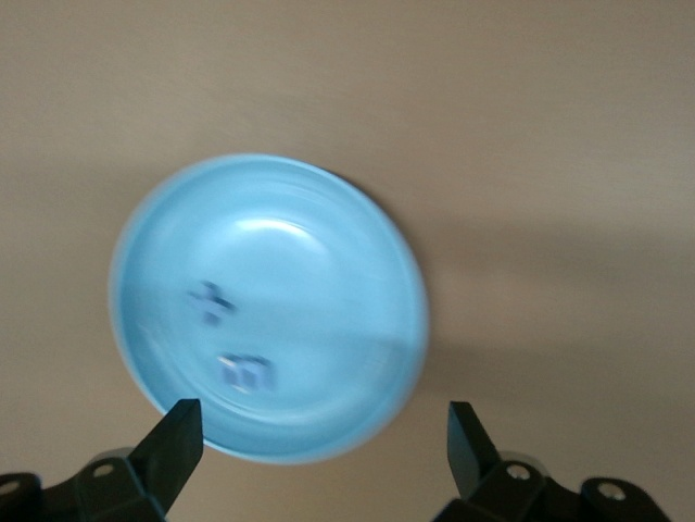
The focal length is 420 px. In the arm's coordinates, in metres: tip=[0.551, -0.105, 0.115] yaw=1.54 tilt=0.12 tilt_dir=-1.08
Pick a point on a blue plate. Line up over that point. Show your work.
Blue plate: pixel (268, 299)
Going straight down, the gripper lands at: (354, 333)
Error right in the image ≈ -0.058 m
Error up in the image ≈ 0.023 m
Image right, in the arm's axes = (cos(yaw), sin(yaw)) = (cos(1.54), sin(1.54)) = (0.031, 1.000)
Image up, in the arm's axes = (-sin(yaw), cos(yaw)) = (-1.000, 0.031)
Move = error right * image right + error up * image up = -0.058 * (0.031, 1.000) + 0.023 * (-1.000, 0.031) = (-0.025, -0.057) m
Target = tip + move = (0.551, -0.105) + (-0.025, -0.057) = (0.526, -0.162) m
Length of the move = sqrt((-0.025)^2 + (-0.057)^2) = 0.062 m
Lined up already (within 0.02 m)? 0.062 >= 0.02, so no
